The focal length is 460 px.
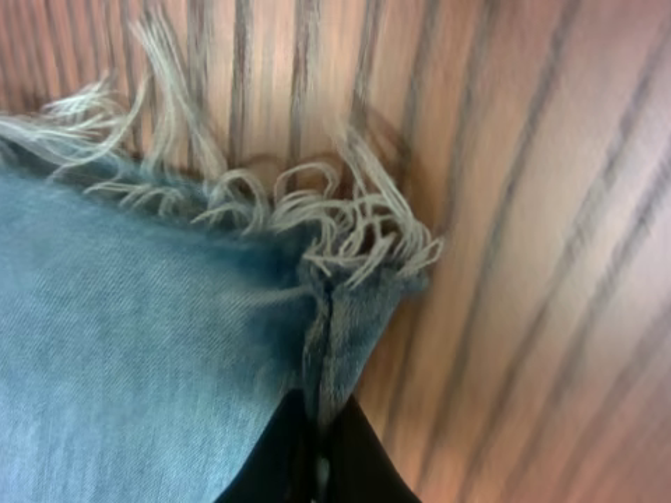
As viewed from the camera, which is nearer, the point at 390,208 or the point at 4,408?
the point at 390,208

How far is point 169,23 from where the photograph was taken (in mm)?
66

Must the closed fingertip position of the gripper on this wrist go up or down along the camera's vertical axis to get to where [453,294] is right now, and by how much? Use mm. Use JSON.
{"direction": "up", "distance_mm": 27}

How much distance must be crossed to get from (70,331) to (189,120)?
0.059 metres

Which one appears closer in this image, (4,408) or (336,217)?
(336,217)

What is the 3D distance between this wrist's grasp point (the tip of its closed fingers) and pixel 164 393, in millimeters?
36

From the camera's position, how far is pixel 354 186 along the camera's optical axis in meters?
0.074

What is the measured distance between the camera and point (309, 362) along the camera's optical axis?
90 mm

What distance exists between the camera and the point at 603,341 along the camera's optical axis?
0.282 feet

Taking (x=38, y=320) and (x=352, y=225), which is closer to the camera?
(x=352, y=225)

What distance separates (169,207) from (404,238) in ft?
0.139

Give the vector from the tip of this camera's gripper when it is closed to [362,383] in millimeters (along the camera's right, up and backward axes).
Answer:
(10, 7, -1)

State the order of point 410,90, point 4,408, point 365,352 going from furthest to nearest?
point 4,408, point 365,352, point 410,90

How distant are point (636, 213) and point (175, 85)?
2.99 inches

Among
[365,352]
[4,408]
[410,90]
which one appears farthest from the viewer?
[4,408]

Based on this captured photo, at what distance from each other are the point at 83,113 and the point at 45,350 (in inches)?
2.34

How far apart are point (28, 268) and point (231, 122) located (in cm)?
5.8

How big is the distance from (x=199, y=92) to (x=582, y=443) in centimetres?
10.4

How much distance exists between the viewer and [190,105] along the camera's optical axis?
71mm

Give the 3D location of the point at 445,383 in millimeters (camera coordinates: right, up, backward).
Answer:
(23, -27, -95)

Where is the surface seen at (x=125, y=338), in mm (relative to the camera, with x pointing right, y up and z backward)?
(-46, -19, -97)

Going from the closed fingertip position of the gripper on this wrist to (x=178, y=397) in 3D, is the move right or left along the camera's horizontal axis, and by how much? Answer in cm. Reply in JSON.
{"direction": "left", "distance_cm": 3.2}

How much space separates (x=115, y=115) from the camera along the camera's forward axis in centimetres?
7.5

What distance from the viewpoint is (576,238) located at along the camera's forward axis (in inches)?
3.01

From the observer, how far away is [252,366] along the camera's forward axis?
94 millimetres

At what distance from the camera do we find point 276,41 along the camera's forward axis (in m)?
0.065

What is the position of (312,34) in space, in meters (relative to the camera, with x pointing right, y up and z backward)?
(-0.003, 0.031, -0.064)
